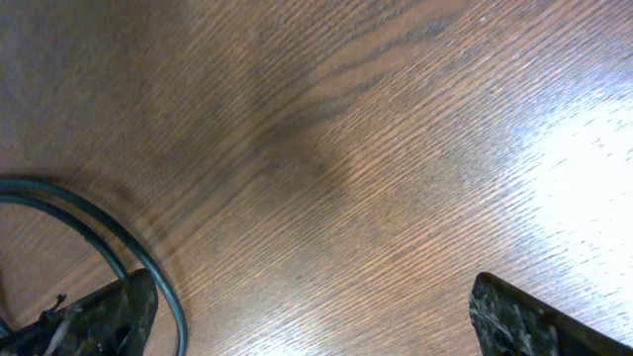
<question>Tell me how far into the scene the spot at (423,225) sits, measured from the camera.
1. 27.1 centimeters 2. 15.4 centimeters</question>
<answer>2</answer>
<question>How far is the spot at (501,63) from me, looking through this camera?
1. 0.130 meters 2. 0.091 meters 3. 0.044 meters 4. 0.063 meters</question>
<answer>1</answer>
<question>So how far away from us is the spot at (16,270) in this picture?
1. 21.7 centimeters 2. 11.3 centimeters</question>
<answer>1</answer>
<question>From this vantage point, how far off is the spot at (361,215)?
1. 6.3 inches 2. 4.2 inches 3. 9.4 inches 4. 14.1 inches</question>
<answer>1</answer>
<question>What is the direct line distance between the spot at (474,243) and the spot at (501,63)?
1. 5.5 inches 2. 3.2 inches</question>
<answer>2</answer>
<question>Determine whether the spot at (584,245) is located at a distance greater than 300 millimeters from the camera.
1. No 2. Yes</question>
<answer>1</answer>
